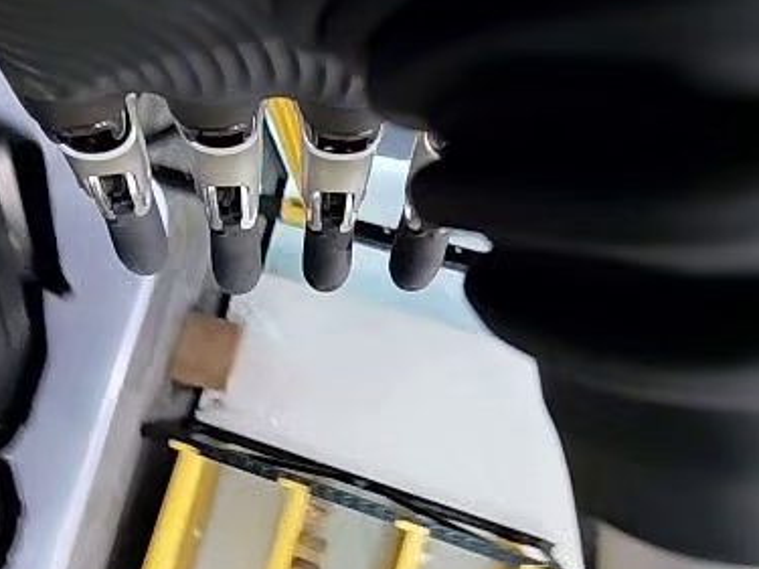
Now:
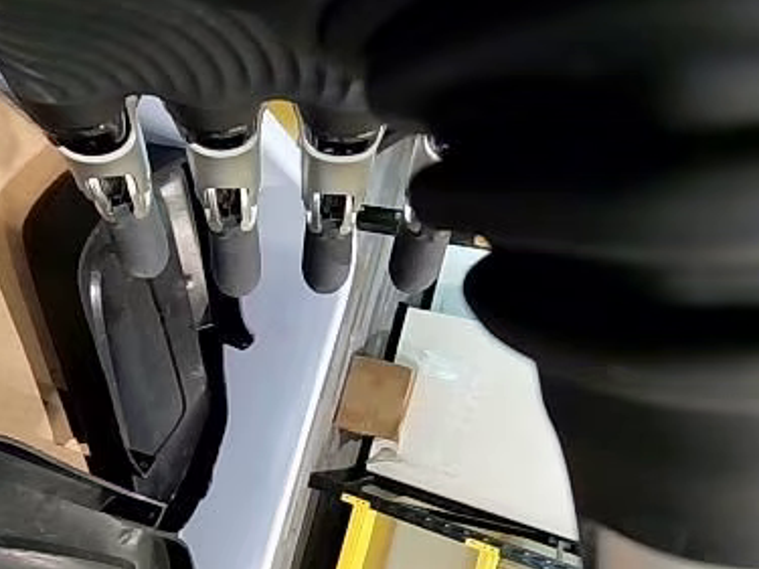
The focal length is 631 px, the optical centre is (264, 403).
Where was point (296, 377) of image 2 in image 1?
[112, 326]
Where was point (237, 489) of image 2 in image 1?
[58, 419]
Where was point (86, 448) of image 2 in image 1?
out of view
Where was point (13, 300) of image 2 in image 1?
out of view
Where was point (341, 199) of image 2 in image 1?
on the gripper
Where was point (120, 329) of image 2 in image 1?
out of view
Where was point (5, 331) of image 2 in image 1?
out of view
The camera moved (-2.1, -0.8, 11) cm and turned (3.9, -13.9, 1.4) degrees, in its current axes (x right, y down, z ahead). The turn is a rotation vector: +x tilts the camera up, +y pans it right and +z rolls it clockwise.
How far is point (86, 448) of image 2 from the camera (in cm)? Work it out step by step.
In image 1: out of view, so can't triangulate
Depth ≈ 34.6 cm
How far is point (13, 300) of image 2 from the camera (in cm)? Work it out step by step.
In image 1: out of view, so can't triangulate
Depth ≈ 28.5 cm
